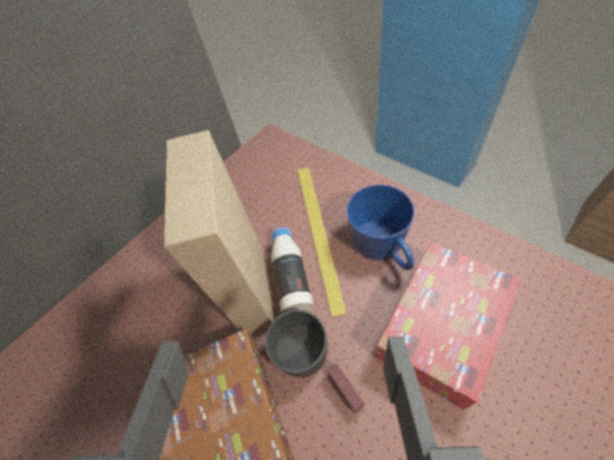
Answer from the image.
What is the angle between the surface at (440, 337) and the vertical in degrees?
90

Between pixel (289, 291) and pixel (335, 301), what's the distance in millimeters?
72

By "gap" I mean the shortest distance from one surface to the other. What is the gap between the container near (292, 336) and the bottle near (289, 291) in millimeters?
11

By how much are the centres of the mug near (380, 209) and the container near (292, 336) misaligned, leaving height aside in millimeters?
205

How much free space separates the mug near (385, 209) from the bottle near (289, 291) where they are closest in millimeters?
81

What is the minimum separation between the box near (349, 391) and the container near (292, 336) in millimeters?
9

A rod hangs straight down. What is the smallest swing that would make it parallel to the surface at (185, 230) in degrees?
90

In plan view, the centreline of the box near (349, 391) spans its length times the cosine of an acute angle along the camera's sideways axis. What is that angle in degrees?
56

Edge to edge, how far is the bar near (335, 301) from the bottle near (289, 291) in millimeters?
25

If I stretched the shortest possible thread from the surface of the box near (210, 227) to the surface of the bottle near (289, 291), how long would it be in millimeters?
15

